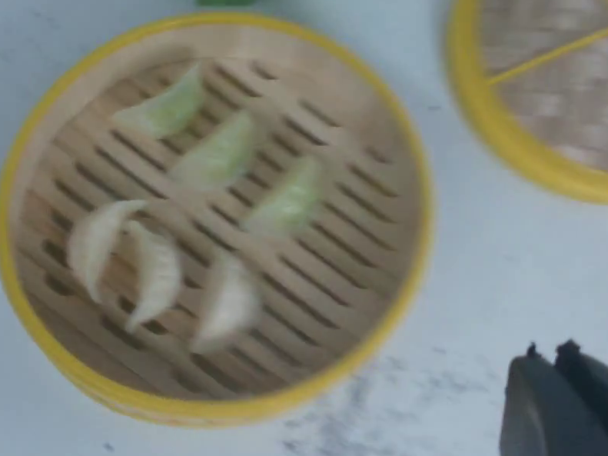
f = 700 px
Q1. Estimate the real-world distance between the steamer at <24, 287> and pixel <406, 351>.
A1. approximately 220 mm

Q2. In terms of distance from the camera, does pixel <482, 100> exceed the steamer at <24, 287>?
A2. yes

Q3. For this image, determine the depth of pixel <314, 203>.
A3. approximately 404 mm

